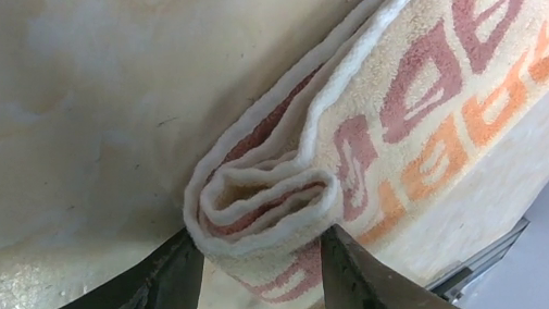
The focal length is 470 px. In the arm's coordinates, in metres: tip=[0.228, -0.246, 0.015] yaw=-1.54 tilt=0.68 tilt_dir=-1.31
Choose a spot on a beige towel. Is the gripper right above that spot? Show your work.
Beige towel: at (382, 116)
Going straight down, the gripper lands at: (256, 235)
Offset right in the image ≈ 0.052 m
Offset up in the image ≈ 0.024 m
Image right, in the arm's axes = (cos(yaw), sin(yaw)) = (cos(-1.54), sin(-1.54)) = (0.031, -1.000)
Image up, in the arm's axes = (-sin(yaw), cos(yaw)) = (1.000, 0.031)
Move = offset right × image right + offset up × image up = 0.052 × (0.031, -1.000) + 0.024 × (1.000, 0.031) = (0.026, -0.051) m
Target = tip + move = (0.228, -0.246) + (0.026, -0.051) = (0.254, -0.297) m
Length of the move = √(0.026² + (-0.051)²) = 0.057 m
Lined up (within 0.02 m)? 0.057 ≥ 0.02, so no
